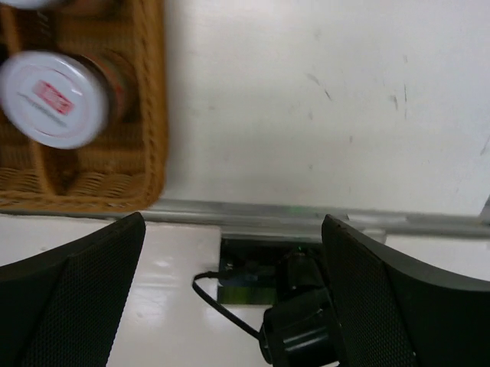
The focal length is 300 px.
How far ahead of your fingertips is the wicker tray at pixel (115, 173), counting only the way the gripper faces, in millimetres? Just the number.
130
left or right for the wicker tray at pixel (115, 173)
left
